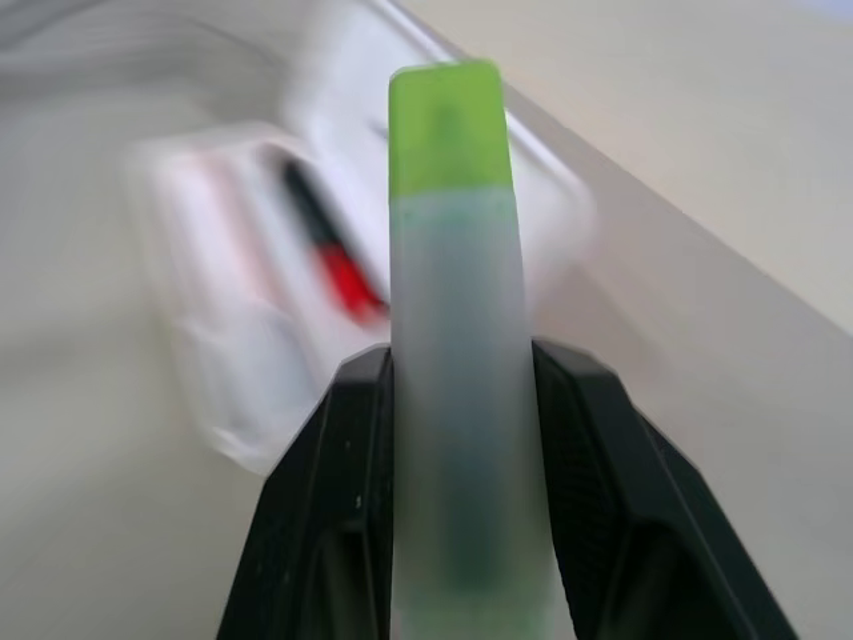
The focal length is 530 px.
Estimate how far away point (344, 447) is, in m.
0.064
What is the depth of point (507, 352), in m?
0.085
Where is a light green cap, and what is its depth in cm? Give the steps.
Location: (448, 143)
Endpoints: (390, 134), (504, 122)
Apparent span = √((504 − 390)² + (134 − 122)²) = 115 px
Physical span ≈ 2.2 cm
Depth = focal length × physical span ÷ apparent span = 530 × 2.2 ÷ 115 = 10.1 cm
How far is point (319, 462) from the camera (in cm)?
6.3
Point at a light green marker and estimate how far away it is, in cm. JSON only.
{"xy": [472, 536], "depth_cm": 7.7}
